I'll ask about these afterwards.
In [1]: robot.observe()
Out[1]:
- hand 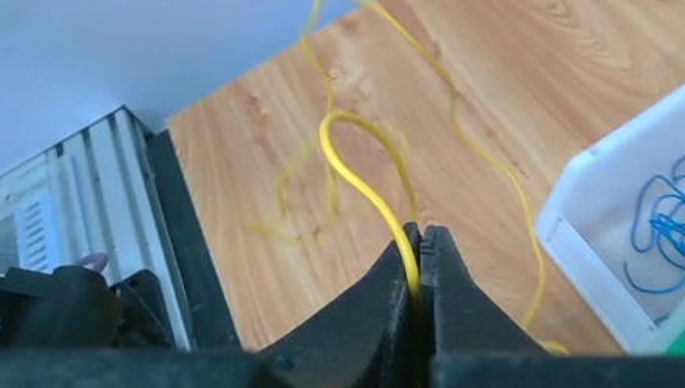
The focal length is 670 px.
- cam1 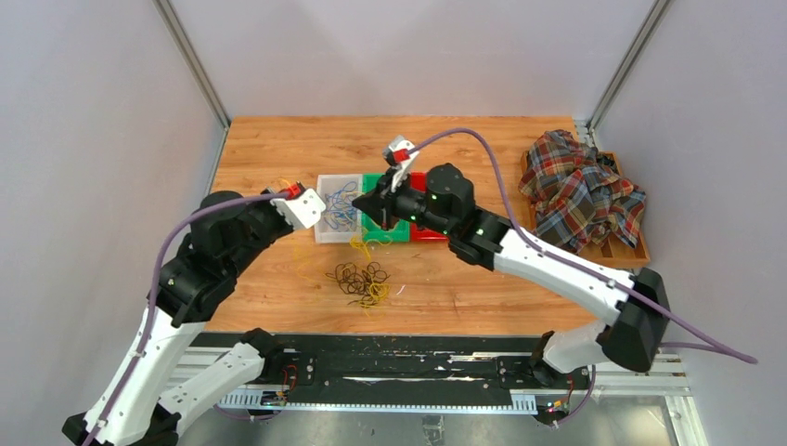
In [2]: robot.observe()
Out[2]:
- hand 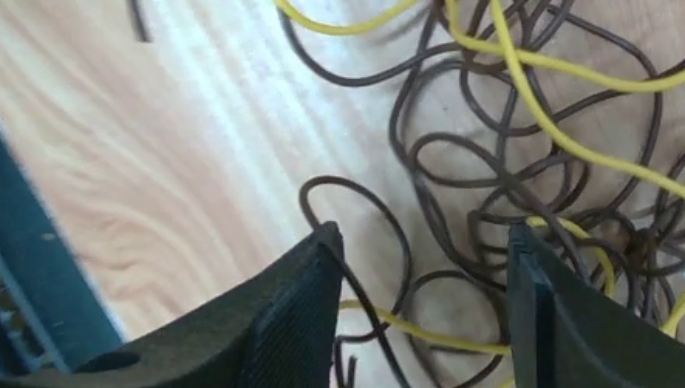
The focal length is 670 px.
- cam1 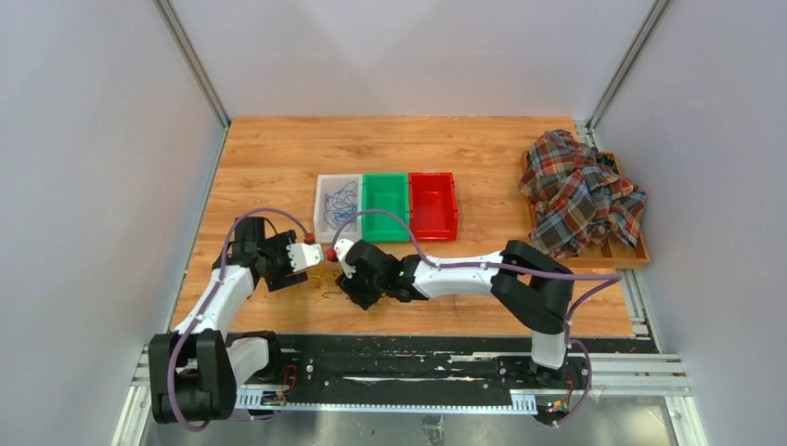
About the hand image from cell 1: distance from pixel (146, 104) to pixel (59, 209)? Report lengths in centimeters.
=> 13.4 centimeters.
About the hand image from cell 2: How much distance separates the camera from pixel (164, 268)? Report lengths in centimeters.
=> 18.5 centimeters.
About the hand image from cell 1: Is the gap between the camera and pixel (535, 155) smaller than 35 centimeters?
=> No.
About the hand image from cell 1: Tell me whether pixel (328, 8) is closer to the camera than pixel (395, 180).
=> No.
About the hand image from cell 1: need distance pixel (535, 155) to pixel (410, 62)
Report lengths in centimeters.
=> 16.3 centimeters.
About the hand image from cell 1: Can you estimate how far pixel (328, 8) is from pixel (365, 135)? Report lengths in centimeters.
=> 19.5 centimeters.
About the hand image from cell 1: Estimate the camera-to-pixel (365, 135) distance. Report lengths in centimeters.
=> 58.5 centimeters.
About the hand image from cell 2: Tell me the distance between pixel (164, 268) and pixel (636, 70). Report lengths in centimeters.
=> 12.9 centimeters.
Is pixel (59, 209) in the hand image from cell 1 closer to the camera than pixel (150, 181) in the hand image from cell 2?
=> No.
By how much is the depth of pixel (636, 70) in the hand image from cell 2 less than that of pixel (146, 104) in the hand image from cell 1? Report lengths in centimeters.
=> 58.8 centimeters.
